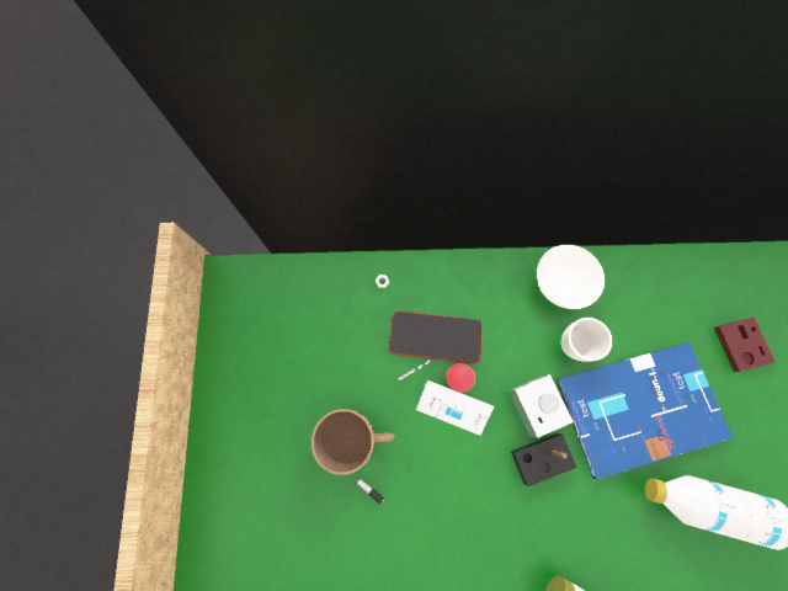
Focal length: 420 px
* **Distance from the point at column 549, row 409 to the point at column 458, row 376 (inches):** 5.4in
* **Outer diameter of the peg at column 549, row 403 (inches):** 1.1in
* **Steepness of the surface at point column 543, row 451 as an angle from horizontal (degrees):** 0 deg
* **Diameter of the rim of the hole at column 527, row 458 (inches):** 0.5in
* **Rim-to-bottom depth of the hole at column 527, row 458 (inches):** 0.5in
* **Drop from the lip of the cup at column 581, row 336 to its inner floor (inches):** 1.9in
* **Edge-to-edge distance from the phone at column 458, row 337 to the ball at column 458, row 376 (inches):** 0.3in
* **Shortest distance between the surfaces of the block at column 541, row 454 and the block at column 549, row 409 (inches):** 0.4in
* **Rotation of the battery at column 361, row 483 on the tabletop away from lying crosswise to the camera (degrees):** 39 deg
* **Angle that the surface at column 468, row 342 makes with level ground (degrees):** 0 deg
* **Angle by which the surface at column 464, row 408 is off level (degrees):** 31 deg
